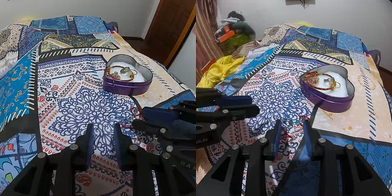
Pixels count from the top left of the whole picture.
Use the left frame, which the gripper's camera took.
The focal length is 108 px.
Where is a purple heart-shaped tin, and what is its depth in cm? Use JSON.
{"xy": [127, 88], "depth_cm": 19.1}
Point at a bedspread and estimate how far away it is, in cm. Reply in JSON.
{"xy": [77, 95], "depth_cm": 19.1}
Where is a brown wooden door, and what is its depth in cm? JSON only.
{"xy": [174, 22], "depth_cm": 112.7}
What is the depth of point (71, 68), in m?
0.226
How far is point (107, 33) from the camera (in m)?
0.585
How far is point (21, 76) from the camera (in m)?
0.176
